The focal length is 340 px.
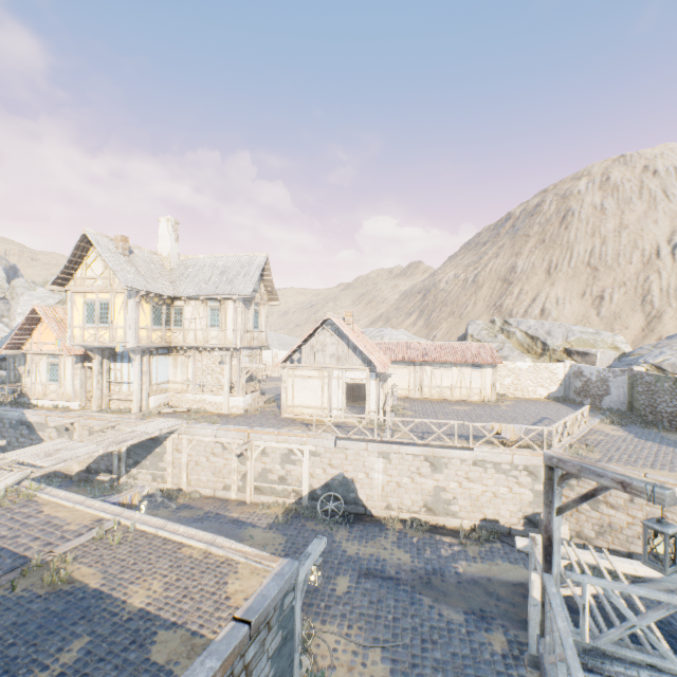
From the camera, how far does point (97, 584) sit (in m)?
6.37

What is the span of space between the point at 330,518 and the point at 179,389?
12.7m

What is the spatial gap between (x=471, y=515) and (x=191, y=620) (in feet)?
40.5

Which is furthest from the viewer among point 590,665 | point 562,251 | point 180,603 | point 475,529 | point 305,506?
point 562,251

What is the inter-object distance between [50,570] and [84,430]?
1427 cm

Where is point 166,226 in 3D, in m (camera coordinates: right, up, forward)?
(-11.28, 7.33, 22.22)

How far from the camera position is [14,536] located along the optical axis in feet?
25.4

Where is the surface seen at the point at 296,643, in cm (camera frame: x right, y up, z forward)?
(-88, -644, 715)

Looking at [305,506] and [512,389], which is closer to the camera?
[305,506]

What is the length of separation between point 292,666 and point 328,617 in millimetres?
2944

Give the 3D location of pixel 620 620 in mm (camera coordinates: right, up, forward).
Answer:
(8152, -8152, 9789)

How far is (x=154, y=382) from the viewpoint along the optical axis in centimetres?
2042

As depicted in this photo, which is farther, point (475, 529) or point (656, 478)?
point (475, 529)

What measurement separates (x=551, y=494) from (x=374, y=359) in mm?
13597

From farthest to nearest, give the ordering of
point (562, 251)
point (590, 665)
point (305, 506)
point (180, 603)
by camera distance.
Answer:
point (562, 251), point (305, 506), point (180, 603), point (590, 665)

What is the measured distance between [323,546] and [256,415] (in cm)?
1268

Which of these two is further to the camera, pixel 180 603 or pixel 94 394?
pixel 94 394

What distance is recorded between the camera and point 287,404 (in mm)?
19859

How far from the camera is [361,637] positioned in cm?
905

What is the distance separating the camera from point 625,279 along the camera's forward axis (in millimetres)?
50312

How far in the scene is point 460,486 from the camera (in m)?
14.6

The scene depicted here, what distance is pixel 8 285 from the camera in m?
46.1

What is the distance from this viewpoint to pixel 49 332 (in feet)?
69.1
